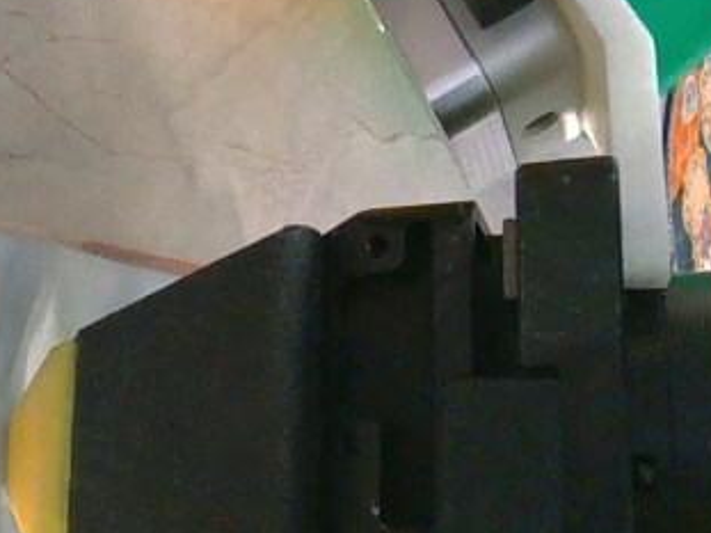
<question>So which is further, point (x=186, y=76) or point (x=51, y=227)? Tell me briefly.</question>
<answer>Point (x=186, y=76) is farther.</answer>
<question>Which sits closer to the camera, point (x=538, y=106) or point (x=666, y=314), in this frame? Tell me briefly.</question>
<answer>Point (x=666, y=314) is closer to the camera.</answer>
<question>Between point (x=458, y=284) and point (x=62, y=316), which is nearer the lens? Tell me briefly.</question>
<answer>Should be point (x=458, y=284).</answer>
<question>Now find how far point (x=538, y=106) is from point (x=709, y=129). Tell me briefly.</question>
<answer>Around 44.6 cm.</answer>
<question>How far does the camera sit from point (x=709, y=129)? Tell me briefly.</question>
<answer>I'd say 55.8 cm.</answer>
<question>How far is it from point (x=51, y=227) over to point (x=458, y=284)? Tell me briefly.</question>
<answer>Estimated: 9.1 cm.</answer>
